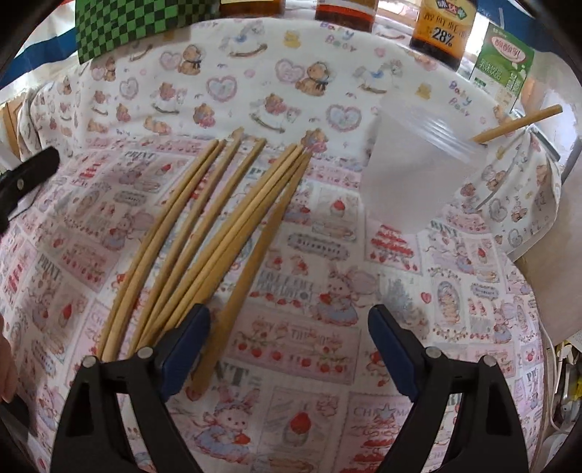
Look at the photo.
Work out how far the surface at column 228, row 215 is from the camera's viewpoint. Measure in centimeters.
16.4 cm
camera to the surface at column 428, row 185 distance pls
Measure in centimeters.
13.3 cm
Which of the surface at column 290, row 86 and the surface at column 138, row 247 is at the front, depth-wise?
The surface at column 138, row 247
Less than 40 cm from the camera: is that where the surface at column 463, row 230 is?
Yes
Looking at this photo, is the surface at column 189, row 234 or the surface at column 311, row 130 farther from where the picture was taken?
The surface at column 311, row 130
